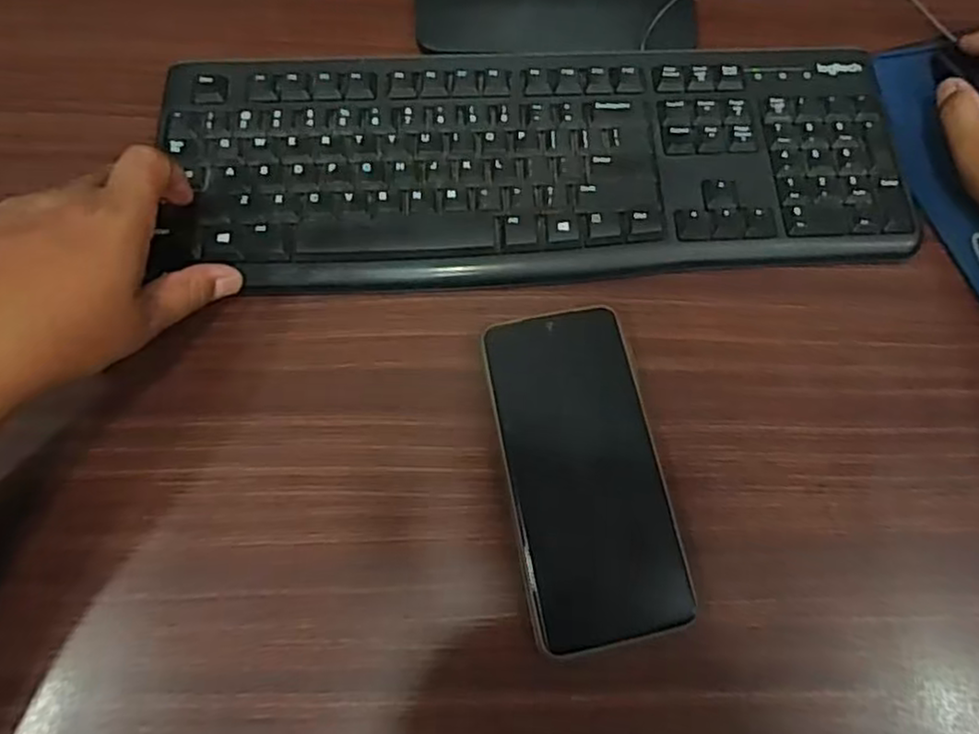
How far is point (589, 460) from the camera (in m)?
0.346
